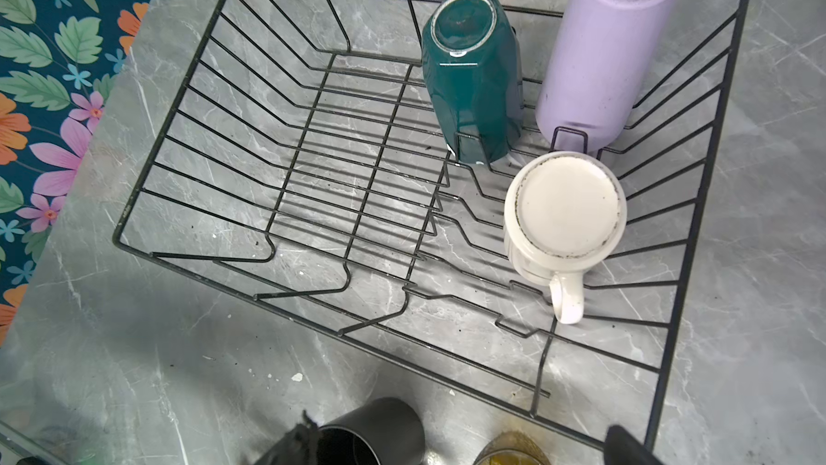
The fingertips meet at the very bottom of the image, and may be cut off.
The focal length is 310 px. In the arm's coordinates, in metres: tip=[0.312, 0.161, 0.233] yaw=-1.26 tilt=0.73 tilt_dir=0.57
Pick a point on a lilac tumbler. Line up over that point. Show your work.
Lilac tumbler: at (594, 75)
Where the gripper would land: (497, 379)
Offset right in the picture ≈ 0.082 m
Offset up in the picture ≈ 0.200 m
Picture right, in the arm's axes = (cos(yaw), sin(yaw)) = (cos(-1.26), sin(-1.26)) = (0.306, -0.952)
Picture up, in the arm's axes = (-sin(yaw), cos(yaw)) = (0.952, 0.306)
Move = offset right · picture right + offset up · picture up = 0.082 · (0.306, -0.952) + 0.200 · (0.952, 0.306) = (0.215, -0.017) m
Target = tip + move = (0.312, 0.161) + (0.215, -0.017) = (0.527, 0.144) m
Distance to move = √(0.215² + (-0.017)²) = 0.216 m
Lined up before the move (within 0.02 m)? 0.216 ≥ 0.02, so no
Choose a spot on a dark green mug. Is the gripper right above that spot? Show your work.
Dark green mug: at (470, 84)
Where the gripper would land: (497, 379)
Offset right in the picture ≈ -0.005 m
Offset up in the picture ≈ 0.198 m
Picture right, in the arm's axes = (cos(yaw), sin(yaw)) = (cos(-1.26), sin(-1.26)) = (0.306, -0.952)
Picture up, in the arm's axes = (-sin(yaw), cos(yaw)) = (0.952, 0.306)
Move = offset right · picture right + offset up · picture up = -0.005 · (0.306, -0.952) + 0.198 · (0.952, 0.306) = (0.187, 0.065) m
Target = tip + move = (0.312, 0.161) + (0.187, 0.065) = (0.499, 0.226) m
Distance to move = √(0.187² + 0.065²) = 0.198 m
Lined up (within 0.02 m)? 0.198 ≥ 0.02, so no
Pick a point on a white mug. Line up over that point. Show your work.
White mug: at (564, 213)
Where the gripper would land: (497, 379)
Offset right in the picture ≈ 0.054 m
Offset up in the picture ≈ 0.107 m
Picture right, in the arm's axes = (cos(yaw), sin(yaw)) = (cos(-1.26), sin(-1.26)) = (0.306, -0.952)
Picture up, in the arm's axes = (-sin(yaw), cos(yaw)) = (0.952, 0.306)
Move = offset right · picture right + offset up · picture up = 0.054 · (0.306, -0.952) + 0.107 · (0.952, 0.306) = (0.118, -0.019) m
Target = tip + move = (0.312, 0.161) + (0.118, -0.019) = (0.430, 0.142) m
Distance to move = √(0.118² + (-0.019)²) = 0.120 m
Lined up before the move (within 0.02 m)? 0.120 ≥ 0.02, so no
